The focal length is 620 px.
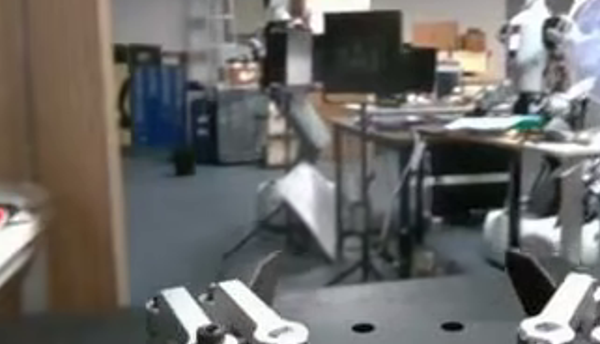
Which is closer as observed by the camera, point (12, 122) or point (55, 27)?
point (55, 27)

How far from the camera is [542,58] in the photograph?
9.445 feet

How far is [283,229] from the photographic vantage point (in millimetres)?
3833

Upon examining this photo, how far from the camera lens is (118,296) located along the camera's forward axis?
1.083 metres

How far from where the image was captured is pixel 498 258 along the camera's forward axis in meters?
3.156

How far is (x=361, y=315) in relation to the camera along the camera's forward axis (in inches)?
23.98

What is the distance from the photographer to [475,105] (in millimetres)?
3251

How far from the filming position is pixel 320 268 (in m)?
3.195

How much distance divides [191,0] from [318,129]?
4.298 meters

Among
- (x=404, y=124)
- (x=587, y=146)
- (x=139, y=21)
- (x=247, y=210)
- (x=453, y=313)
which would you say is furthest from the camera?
(x=139, y=21)

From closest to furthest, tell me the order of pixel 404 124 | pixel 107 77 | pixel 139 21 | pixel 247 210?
pixel 107 77
pixel 404 124
pixel 247 210
pixel 139 21

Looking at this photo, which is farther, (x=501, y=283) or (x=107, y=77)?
(x=107, y=77)

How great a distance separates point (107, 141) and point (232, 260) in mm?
2444

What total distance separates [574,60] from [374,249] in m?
1.334

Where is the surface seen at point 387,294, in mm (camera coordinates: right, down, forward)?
(94, 128, 655)

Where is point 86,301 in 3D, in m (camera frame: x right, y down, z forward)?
(-0.374, 0.227, 1.162)

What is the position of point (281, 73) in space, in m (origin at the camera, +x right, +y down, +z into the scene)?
(-0.090, -0.506, 3.158)

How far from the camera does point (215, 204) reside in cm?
475.1

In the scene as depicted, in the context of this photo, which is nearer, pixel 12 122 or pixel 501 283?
pixel 501 283

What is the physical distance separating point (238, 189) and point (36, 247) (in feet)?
13.359

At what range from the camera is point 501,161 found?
418.6 cm

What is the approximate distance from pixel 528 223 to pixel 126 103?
18.816 feet

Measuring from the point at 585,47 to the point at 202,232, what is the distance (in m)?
2.812
